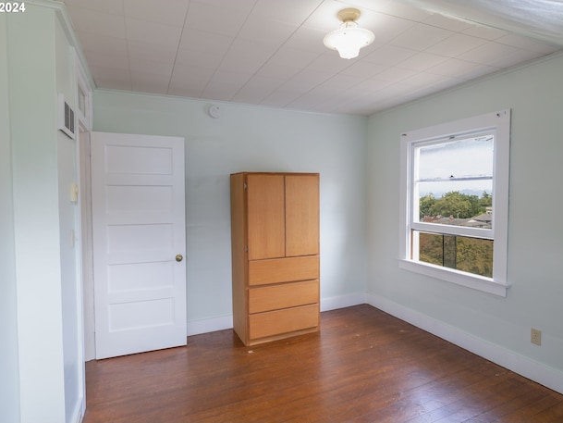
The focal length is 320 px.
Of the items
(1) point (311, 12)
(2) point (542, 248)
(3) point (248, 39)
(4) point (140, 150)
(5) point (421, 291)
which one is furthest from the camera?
(5) point (421, 291)

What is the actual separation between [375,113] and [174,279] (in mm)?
3210

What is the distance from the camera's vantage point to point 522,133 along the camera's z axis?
8.76 ft

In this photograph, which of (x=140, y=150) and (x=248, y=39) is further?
(x=140, y=150)

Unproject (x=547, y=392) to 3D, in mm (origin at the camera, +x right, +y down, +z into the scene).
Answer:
(2012, 1370, 2452)

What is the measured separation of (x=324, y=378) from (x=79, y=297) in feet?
6.48

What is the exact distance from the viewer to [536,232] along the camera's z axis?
2595 mm

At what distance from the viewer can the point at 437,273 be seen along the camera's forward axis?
135 inches

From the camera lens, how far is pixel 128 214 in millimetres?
3075

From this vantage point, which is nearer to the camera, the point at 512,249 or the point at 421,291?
the point at 512,249

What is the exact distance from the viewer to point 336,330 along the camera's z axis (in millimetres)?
3633

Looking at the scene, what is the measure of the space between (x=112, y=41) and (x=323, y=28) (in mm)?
1397

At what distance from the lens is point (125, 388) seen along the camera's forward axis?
256 centimetres

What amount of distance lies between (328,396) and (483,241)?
2.00 meters

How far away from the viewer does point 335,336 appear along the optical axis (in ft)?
11.5

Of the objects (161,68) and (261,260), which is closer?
(161,68)

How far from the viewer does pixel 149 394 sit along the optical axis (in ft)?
8.13

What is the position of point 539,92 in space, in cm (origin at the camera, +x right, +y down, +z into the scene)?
(203, -94, 255)

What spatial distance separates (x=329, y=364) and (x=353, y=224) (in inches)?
79.8

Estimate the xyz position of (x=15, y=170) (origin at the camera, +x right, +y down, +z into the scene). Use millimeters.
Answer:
(-1348, -206, 1623)

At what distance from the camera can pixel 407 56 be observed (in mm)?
2443

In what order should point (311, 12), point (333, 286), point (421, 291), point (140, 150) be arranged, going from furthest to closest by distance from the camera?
point (333, 286) → point (421, 291) → point (140, 150) → point (311, 12)

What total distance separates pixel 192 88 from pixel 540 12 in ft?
8.75
